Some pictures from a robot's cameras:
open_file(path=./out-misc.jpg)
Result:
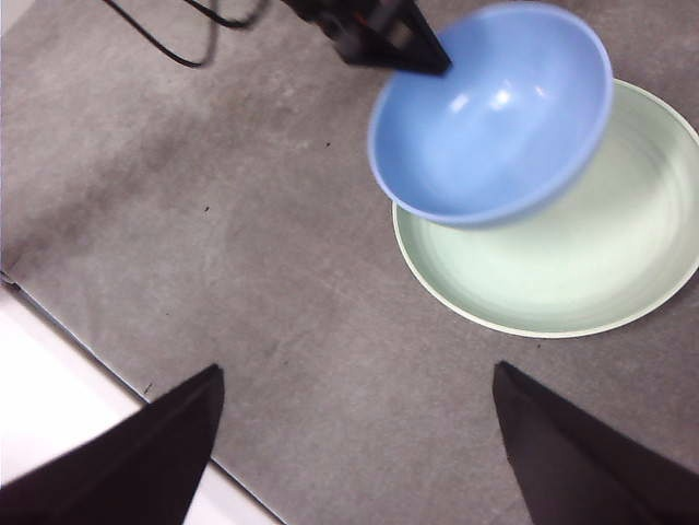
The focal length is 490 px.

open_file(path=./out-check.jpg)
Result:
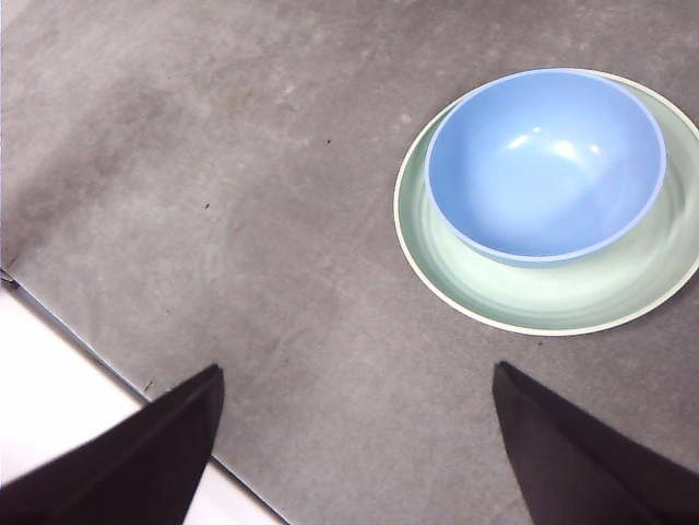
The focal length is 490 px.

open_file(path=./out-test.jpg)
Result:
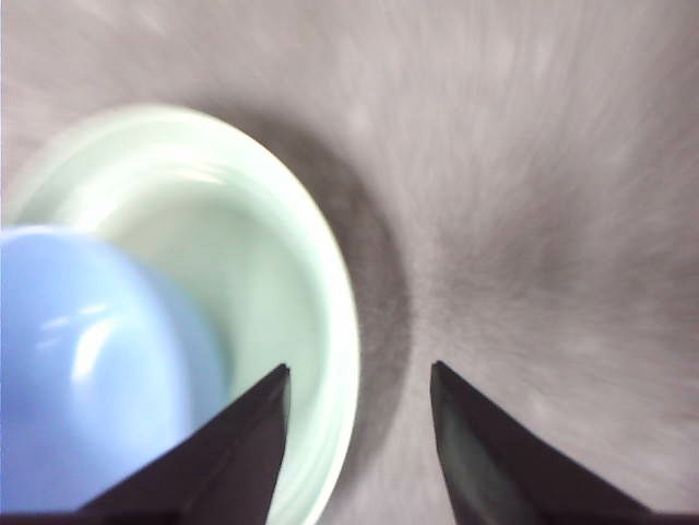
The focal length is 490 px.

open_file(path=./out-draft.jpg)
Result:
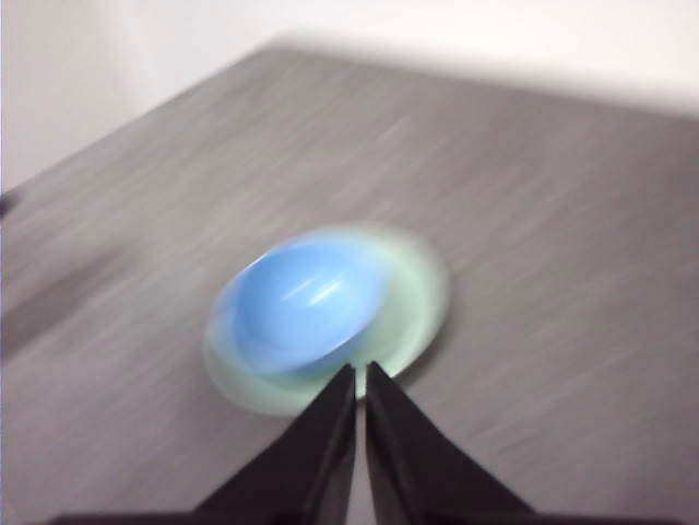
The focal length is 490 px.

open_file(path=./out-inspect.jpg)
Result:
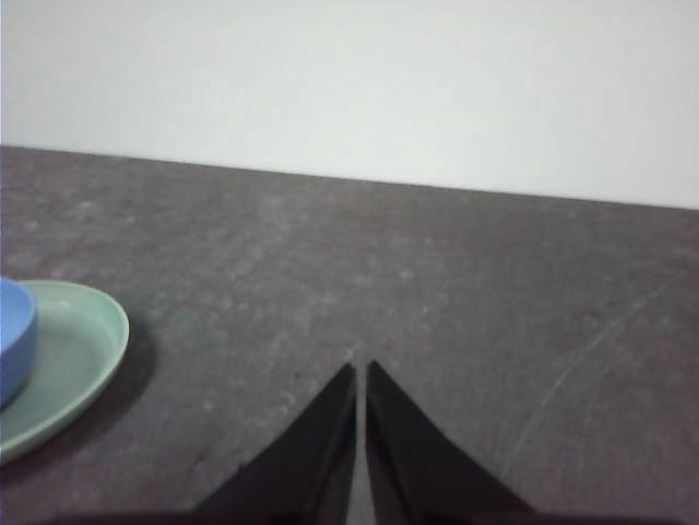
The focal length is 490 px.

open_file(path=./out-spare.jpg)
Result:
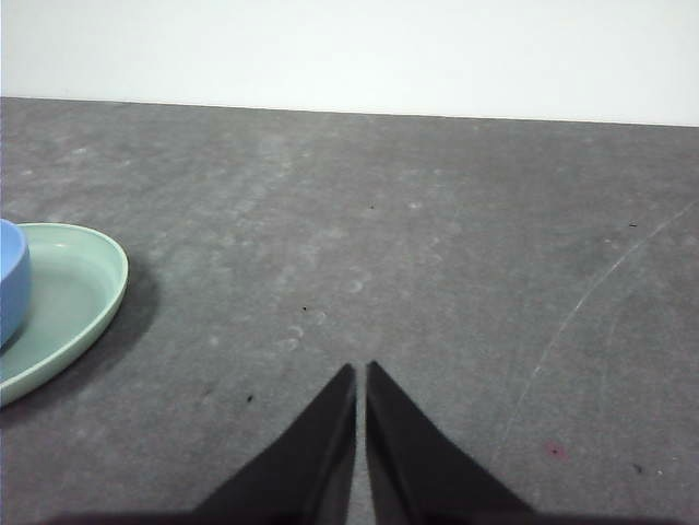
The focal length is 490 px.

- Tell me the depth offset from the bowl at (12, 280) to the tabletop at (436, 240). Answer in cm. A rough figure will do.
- 14 cm
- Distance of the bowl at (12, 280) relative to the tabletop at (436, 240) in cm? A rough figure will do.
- 29 cm
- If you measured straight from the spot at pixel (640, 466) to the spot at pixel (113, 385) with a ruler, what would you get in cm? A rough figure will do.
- 28 cm
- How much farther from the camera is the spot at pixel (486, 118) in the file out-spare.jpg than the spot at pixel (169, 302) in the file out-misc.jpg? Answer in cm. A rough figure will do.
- 26 cm
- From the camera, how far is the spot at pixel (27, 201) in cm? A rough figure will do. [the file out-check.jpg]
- 50 cm
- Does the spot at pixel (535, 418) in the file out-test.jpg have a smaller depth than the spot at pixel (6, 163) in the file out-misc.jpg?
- yes
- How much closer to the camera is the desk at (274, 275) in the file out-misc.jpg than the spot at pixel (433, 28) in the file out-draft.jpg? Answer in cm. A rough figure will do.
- 38 cm
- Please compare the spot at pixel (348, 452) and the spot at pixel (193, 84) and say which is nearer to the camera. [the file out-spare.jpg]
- the spot at pixel (348, 452)
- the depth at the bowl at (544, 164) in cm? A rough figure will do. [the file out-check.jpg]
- 36 cm
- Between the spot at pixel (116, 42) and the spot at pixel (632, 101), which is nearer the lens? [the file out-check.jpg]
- the spot at pixel (632, 101)
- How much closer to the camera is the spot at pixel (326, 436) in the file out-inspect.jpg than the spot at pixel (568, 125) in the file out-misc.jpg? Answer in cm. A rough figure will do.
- 20 cm
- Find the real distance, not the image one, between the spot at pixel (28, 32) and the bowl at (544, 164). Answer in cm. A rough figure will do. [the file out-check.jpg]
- 67 cm
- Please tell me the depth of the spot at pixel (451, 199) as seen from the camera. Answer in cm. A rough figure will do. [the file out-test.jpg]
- 18 cm
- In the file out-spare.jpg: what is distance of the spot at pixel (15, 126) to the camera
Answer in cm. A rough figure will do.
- 66 cm
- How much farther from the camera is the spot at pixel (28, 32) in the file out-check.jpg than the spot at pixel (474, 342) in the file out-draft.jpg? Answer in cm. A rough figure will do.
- 21 cm
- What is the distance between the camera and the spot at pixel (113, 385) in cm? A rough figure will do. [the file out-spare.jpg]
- 28 cm
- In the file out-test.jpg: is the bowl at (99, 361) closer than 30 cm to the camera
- yes
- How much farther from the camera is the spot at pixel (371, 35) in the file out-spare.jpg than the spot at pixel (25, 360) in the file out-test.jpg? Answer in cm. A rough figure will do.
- 42 cm
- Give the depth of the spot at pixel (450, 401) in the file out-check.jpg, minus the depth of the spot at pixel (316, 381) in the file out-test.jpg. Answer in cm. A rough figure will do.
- 13 cm
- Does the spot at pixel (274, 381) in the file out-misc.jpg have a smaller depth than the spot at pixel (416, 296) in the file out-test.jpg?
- no
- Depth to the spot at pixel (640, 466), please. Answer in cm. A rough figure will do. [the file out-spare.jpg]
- 23 cm
